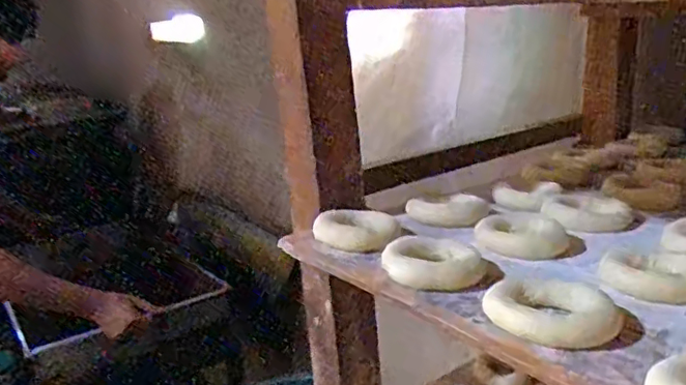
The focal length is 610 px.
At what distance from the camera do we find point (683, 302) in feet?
1.096

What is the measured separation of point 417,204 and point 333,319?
12.2cm

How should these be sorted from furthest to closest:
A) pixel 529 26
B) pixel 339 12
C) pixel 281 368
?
1. pixel 281 368
2. pixel 529 26
3. pixel 339 12

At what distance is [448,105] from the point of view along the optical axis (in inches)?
25.44

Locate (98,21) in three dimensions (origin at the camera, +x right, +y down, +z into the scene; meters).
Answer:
(-0.104, -0.073, 0.257)

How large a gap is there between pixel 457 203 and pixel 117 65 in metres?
0.308

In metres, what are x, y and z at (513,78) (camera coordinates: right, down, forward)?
(0.202, -0.136, 0.717)

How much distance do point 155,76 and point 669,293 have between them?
0.305 m

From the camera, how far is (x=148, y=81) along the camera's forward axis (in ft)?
1.017

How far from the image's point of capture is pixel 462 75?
2.132ft

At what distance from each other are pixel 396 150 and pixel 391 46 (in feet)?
0.341

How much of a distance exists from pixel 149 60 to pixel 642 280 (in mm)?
298

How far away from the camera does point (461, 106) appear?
662mm

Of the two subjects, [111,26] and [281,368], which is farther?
[281,368]

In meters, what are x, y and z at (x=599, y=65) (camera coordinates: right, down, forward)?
(0.330, -0.163, 0.778)

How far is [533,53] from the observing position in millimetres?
728

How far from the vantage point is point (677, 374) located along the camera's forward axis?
25.8 cm

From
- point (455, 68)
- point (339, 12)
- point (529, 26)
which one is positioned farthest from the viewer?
point (529, 26)

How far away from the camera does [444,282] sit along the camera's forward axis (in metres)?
0.365

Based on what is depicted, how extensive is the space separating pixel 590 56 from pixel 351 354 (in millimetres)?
509

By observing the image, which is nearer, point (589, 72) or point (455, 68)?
point (455, 68)

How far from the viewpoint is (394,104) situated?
578 mm

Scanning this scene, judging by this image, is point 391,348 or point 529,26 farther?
point 529,26
